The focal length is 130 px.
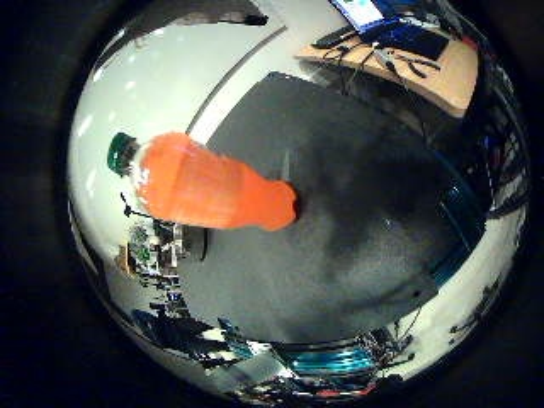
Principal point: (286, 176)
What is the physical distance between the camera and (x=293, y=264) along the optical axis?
0.160 m

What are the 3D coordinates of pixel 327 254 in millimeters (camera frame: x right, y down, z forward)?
(39, 105, 144)

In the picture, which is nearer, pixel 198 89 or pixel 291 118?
pixel 291 118

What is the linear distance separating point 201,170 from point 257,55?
0.776 m

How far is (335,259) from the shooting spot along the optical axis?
13.6 centimetres

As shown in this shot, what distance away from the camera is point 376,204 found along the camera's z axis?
134 millimetres

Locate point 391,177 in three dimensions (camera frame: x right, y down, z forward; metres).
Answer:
(0.116, 0.008, 0.134)

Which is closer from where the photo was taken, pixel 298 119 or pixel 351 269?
pixel 351 269

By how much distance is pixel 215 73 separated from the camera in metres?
0.505

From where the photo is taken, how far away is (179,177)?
2.40 inches

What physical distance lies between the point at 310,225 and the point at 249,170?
0.368ft

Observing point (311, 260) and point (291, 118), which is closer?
point (311, 260)

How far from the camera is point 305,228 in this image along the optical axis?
0.563 feet

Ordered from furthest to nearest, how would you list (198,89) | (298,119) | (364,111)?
(198,89) → (298,119) → (364,111)

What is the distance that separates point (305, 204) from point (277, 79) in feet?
1.688

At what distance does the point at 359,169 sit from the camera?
0.162 metres

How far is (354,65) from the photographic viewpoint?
27.4 centimetres

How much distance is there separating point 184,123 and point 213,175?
33.60 inches

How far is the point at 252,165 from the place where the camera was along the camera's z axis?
11.90 inches

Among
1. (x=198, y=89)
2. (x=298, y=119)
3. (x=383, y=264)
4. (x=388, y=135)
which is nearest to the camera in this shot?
(x=383, y=264)

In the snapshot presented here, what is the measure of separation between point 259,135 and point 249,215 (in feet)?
0.907

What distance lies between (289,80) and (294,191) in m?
0.391

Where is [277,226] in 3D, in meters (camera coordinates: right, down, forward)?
(-0.024, 0.074, 0.162)
